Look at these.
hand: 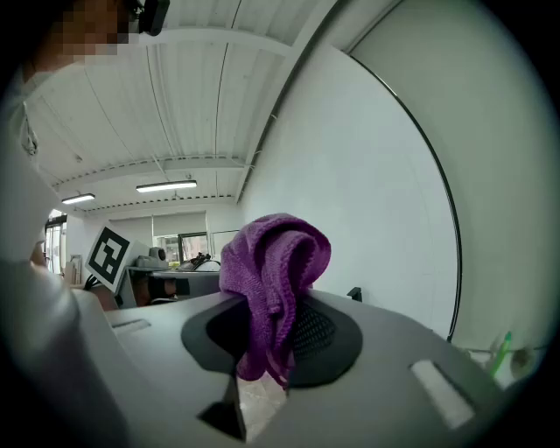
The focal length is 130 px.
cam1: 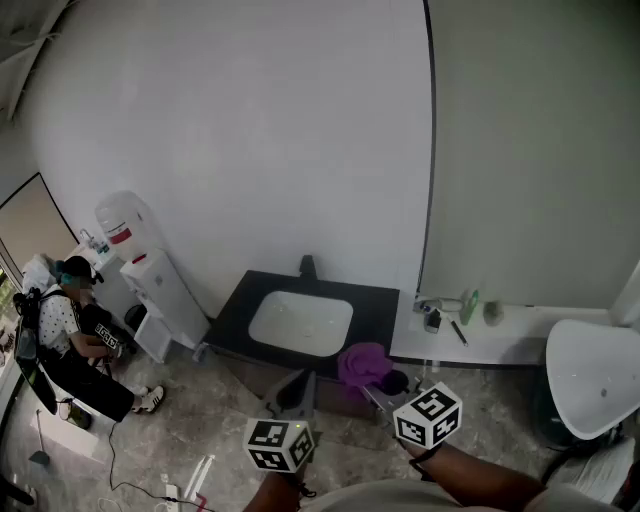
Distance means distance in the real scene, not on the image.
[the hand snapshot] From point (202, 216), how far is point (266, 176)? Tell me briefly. Around 361 cm, point to point.
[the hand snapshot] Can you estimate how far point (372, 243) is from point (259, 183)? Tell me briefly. Roughly 212 cm in a straight line.
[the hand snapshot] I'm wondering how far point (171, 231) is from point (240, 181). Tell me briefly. Approximately 325 cm.
